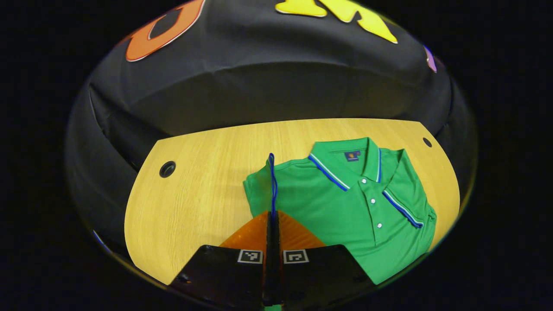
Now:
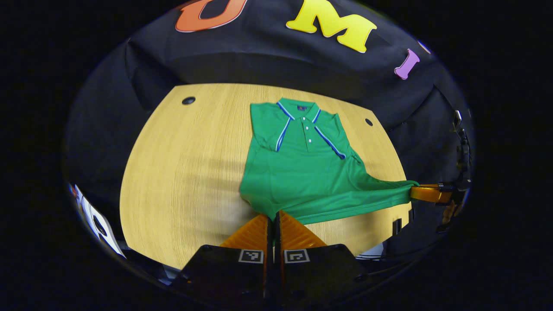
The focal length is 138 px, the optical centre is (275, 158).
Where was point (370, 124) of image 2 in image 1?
[430, 145]
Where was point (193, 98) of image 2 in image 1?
[174, 164]
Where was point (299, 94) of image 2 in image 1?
[338, 125]
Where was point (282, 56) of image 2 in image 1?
[293, 62]
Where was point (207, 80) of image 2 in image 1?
[190, 128]
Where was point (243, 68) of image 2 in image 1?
[234, 98]
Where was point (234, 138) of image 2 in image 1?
hidden
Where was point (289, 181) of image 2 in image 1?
out of view
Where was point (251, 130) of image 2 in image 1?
hidden
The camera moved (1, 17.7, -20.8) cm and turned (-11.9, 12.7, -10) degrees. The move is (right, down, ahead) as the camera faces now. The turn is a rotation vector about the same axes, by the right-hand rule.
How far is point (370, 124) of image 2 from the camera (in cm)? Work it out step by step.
In image 1: (430, 145)
Lens distortion: too large to triangulate
Depth ≈ 55.3 cm
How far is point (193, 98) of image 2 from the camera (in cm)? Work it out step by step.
In image 1: (174, 164)
Lens distortion: too large to triangulate
Depth ≈ 42.2 cm
